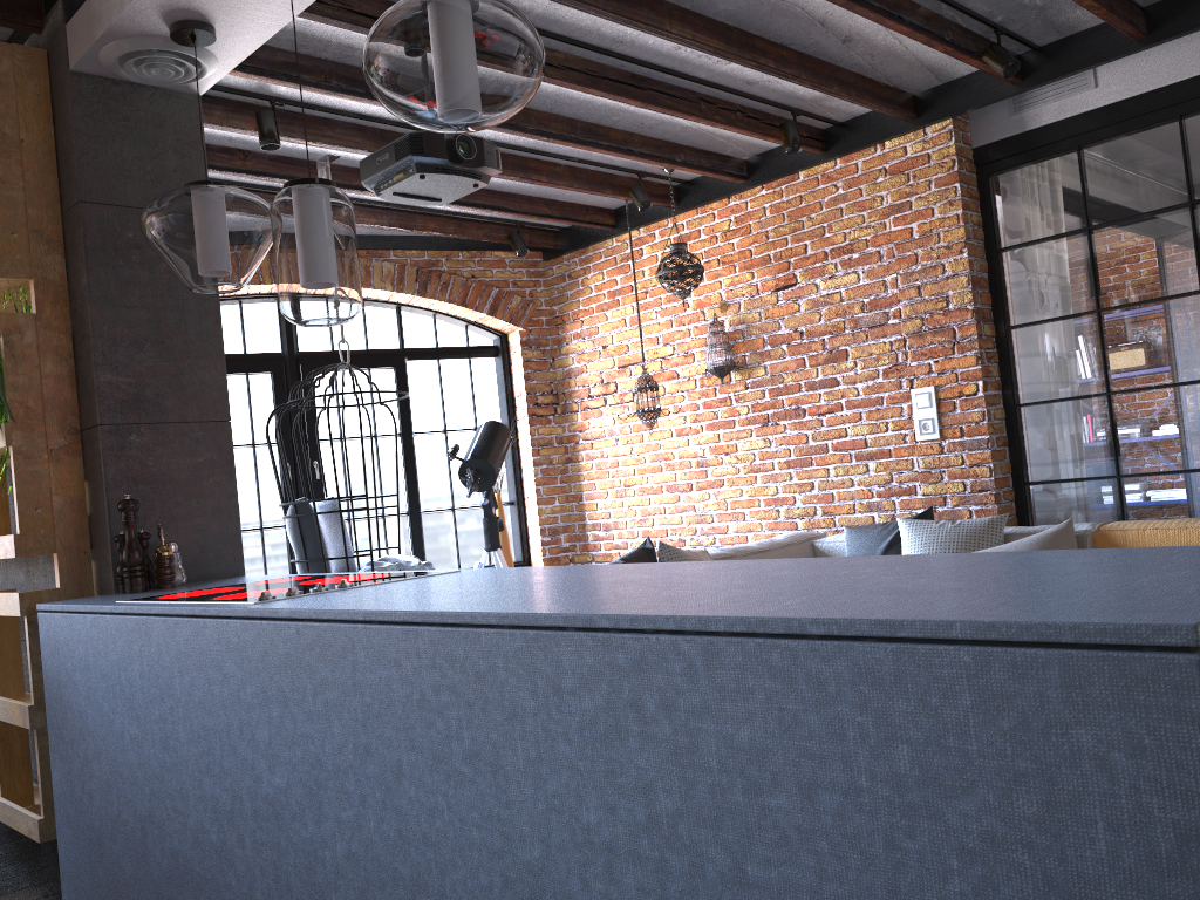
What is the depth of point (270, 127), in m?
4.197
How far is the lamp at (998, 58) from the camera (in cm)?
428.0
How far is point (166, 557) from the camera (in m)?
3.016
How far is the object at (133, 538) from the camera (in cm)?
297.3
